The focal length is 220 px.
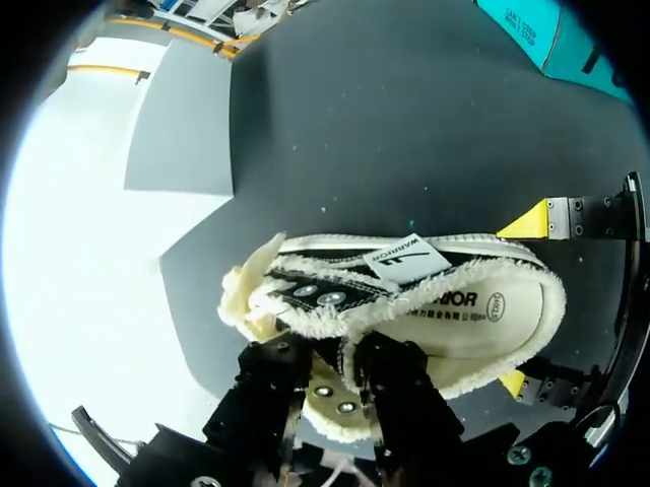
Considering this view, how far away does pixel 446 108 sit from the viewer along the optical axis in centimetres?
12.4

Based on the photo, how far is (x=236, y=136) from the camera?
24.1 cm

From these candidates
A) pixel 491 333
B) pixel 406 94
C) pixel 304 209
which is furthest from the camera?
pixel 304 209

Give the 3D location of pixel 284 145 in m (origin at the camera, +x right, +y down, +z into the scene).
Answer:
(-0.047, -0.107, 0.201)

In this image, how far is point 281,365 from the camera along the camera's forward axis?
0.072 meters

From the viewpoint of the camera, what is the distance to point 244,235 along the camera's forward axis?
0.238m

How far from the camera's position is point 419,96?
132mm

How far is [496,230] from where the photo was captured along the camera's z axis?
0.388 feet

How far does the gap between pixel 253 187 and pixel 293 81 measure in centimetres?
13.7

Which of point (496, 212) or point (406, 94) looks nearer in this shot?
point (496, 212)

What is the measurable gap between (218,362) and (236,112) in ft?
1.378

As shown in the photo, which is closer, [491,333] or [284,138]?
[491,333]

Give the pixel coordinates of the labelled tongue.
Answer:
(406,262)

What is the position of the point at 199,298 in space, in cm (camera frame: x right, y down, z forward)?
(-22.8, 8.6, 31.7)

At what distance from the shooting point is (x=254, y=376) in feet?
0.216

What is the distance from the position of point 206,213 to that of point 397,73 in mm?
288

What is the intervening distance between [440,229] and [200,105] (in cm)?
31.7

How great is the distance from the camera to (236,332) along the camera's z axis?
0.881 ft
